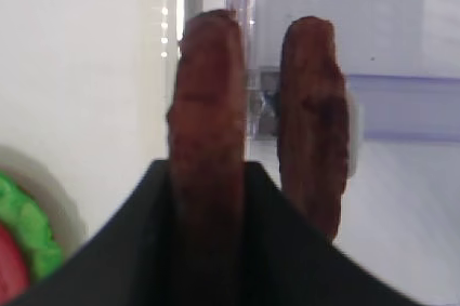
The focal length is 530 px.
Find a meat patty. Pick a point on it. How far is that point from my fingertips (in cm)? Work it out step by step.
Where the fingertips would meet: at (204, 195), depth ≈ 12.2 cm
Meat patty: at (209, 103), depth ≈ 9.4 cm
Forward = object depth − fingertip depth = 9.4 − 12.2 = -2.8 cm
Right of the fingertips ≈ 0.1 cm
Down from the fingertips ≈ -2.2 cm
Total distance = √(forward² + right² + down²) = √((-2.8)² + 0.1² + (-2.2)²) = 3.6 cm
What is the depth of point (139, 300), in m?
0.066
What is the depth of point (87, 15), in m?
0.263
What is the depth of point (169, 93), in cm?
26.9
